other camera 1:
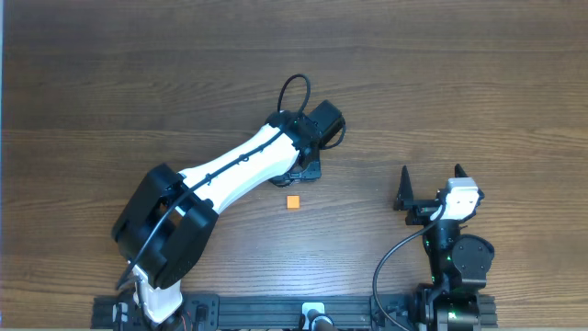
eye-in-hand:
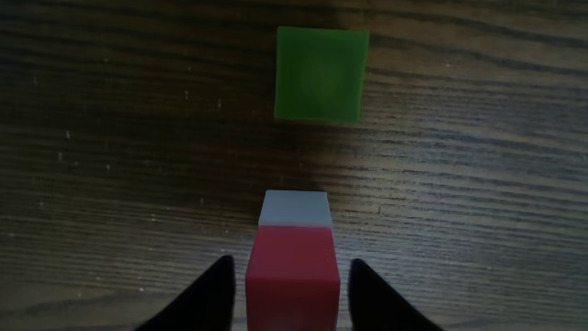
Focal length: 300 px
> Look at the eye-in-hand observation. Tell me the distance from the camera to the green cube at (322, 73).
87 mm
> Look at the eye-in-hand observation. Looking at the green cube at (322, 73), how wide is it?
25 mm
